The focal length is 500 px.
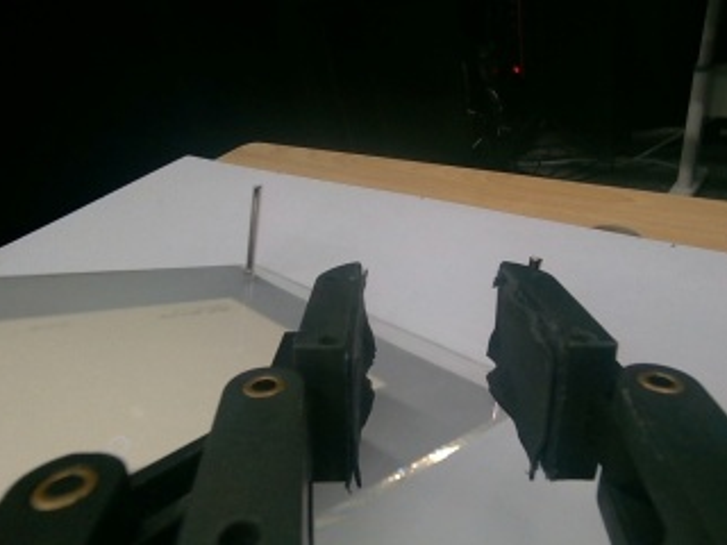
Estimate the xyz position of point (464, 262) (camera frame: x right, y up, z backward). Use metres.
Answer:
(0.071, 0.007, -0.340)

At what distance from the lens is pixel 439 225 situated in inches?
15.21

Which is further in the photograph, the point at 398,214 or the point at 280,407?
the point at 398,214

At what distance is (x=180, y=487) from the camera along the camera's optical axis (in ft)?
0.217

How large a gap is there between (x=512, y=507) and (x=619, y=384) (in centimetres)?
15.3

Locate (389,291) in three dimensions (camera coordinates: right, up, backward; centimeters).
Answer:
(1.8, -1.3, -33.1)

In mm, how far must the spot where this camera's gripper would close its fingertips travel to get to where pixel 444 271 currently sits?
229

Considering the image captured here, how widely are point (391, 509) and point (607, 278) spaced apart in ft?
0.623

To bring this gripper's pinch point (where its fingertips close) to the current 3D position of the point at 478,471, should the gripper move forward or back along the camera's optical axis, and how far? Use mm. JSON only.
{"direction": "forward", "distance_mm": 101}

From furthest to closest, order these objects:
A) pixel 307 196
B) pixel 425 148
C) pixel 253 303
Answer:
pixel 425 148, pixel 307 196, pixel 253 303

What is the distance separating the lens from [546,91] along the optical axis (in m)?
1.695

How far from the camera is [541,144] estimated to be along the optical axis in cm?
184.1

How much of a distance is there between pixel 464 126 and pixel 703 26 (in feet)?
2.301

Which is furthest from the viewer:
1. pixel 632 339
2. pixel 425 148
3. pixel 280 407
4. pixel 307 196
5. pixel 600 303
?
pixel 425 148

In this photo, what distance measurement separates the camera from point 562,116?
1.676 meters

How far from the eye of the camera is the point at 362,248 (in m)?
0.384

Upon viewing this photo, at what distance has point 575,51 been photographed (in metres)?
1.510

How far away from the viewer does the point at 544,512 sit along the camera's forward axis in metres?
0.193

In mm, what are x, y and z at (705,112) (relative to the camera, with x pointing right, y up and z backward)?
(960, 450, -1330)

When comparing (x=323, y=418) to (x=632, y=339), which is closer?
(x=323, y=418)

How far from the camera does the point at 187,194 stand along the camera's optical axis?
0.553m

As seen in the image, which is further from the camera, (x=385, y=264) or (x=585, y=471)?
(x=385, y=264)

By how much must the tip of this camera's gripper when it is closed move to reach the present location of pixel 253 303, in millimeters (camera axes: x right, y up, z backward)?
(-84, -13, -206)

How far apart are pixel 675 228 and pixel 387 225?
0.216 m

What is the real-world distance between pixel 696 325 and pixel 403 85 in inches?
56.09

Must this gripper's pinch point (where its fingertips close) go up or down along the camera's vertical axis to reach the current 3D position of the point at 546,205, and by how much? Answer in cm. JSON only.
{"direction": "up", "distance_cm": 6.4}

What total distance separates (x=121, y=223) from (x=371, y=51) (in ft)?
3.743
